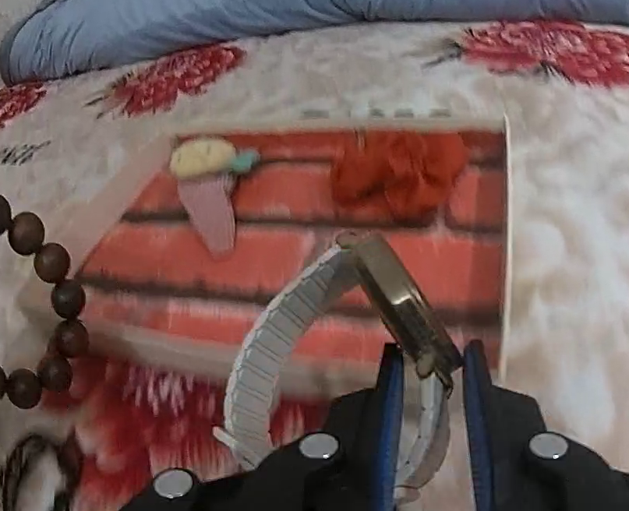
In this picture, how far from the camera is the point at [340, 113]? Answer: 46.6 centimeters
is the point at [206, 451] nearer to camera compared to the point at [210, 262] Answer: yes
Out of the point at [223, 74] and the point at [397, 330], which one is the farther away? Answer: the point at [223, 74]
